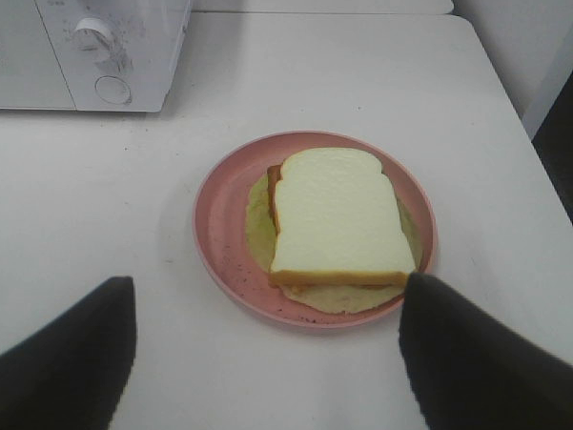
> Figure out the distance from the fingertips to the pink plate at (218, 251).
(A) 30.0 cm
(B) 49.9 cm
(A)
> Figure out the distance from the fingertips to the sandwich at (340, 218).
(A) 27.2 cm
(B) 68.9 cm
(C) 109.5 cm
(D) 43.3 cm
(A)
